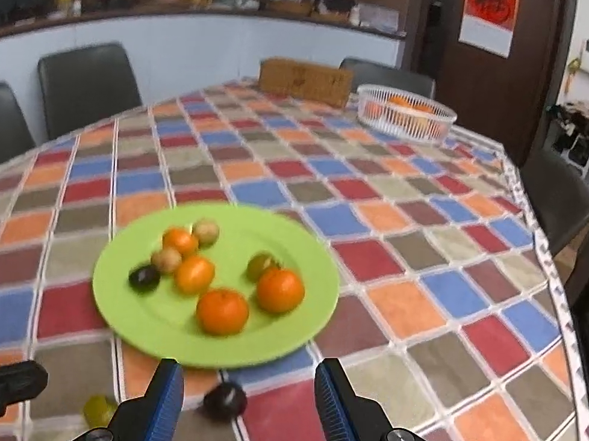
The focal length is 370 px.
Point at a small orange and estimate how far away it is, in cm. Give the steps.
Pixel: (221, 310)
Edge pixels: (196, 311), (249, 311)
Size in the image = 249 - 196 = 53 px
Real size: about 4.0 cm
Distance from the camera = focal length * real size / size in the image = 370 * 4.0 / 53 = 27.9 cm
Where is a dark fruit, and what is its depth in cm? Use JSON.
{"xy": [224, 403], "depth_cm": 22.7}
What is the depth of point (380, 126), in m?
0.80
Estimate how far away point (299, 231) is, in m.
0.39
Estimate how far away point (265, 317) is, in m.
0.31
